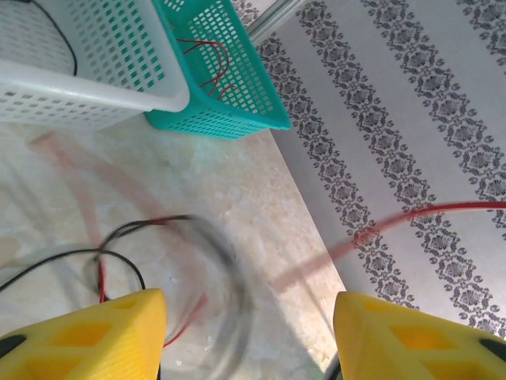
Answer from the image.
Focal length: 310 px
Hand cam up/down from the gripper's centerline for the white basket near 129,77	Up
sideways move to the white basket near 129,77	Left by 5.1 inches
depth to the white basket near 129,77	13.0 inches
